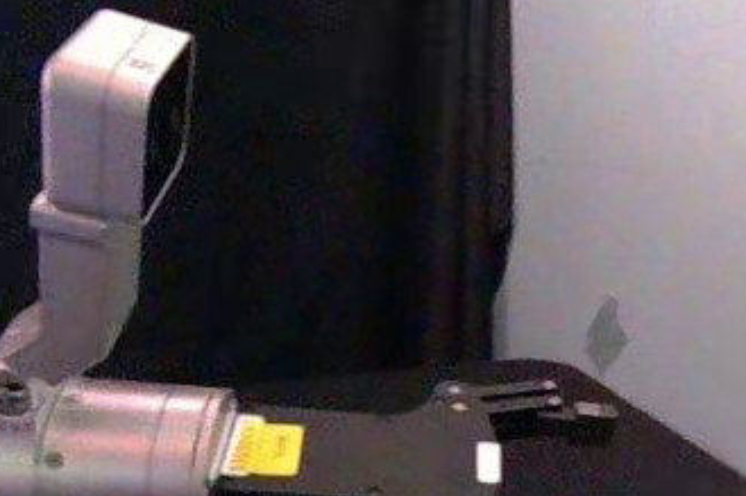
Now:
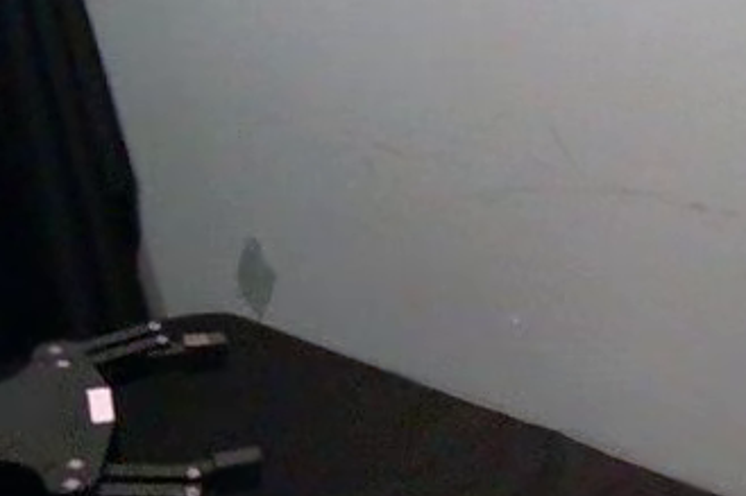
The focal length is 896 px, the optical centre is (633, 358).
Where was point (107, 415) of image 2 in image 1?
[493, 475]
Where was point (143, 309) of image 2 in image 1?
[490, 345]
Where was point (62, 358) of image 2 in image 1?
[459, 401]
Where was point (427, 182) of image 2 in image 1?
out of view
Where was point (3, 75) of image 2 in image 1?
[429, 112]
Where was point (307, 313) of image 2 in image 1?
[650, 383]
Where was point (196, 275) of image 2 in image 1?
[547, 322]
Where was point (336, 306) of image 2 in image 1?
[683, 383]
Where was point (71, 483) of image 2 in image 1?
out of view
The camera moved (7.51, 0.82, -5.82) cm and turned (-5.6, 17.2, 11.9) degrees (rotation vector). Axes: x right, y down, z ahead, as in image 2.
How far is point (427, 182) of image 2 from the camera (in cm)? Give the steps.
Match in image 1: out of view, so can't triangulate
Depth ≈ 63.8 cm
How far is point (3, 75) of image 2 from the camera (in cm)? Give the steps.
Match in image 1: (429, 112)
Lens distortion: too large to triangulate
Depth ≈ 83.4 cm
